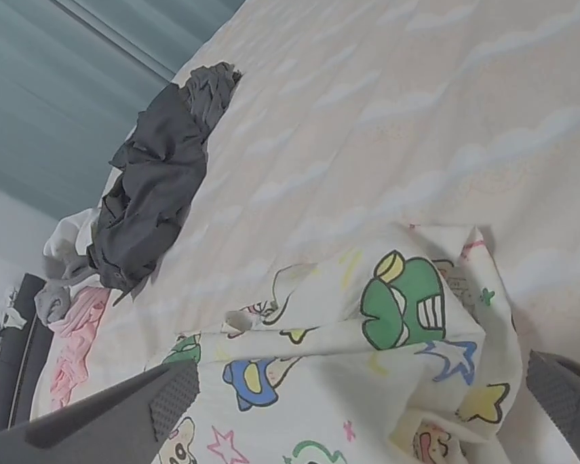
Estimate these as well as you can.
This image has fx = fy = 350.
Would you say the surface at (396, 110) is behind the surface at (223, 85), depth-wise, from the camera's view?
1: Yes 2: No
2
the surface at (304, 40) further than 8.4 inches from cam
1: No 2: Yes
2
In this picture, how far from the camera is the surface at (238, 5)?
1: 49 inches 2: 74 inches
1
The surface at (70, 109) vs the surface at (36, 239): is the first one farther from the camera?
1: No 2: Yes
1
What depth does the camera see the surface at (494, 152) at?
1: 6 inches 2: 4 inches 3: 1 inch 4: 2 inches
1
